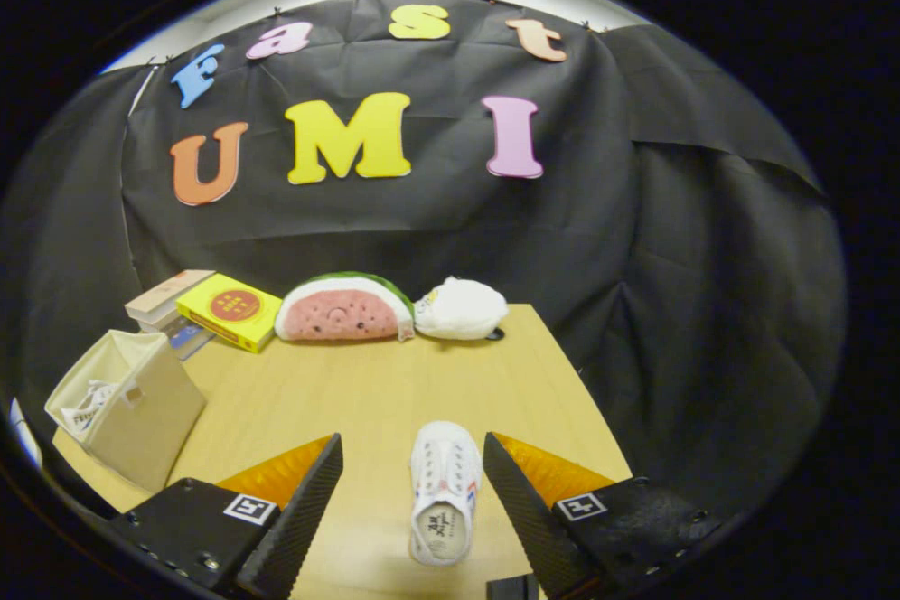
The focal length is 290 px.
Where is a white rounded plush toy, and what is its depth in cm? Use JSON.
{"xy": [460, 308], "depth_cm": 55.4}
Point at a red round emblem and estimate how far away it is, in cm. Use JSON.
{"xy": [229, 311], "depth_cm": 58.1}
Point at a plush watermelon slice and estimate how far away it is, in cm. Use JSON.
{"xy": [344, 308], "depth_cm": 56.6}
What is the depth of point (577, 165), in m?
0.67
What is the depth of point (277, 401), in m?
0.43
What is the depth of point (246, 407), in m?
0.41
